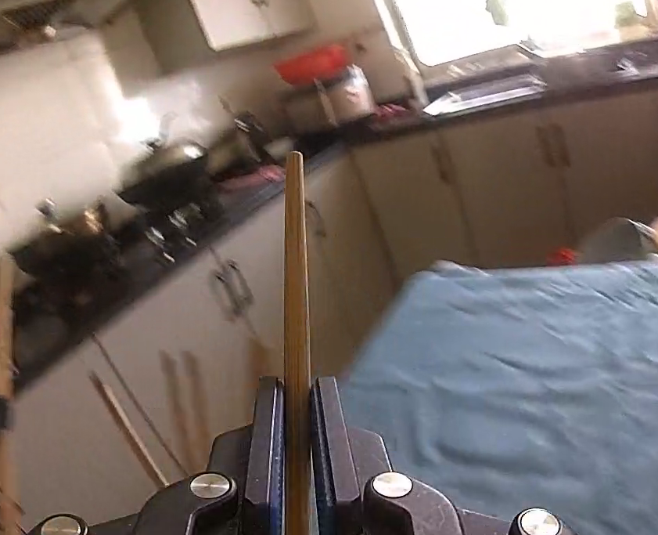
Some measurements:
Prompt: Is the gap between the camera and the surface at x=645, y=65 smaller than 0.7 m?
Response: no

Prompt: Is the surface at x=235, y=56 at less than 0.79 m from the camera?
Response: no

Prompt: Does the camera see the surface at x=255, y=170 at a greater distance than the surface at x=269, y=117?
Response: no

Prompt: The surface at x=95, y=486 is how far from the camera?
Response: 0.86 m

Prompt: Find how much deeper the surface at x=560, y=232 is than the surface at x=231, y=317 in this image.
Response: 0.24 m

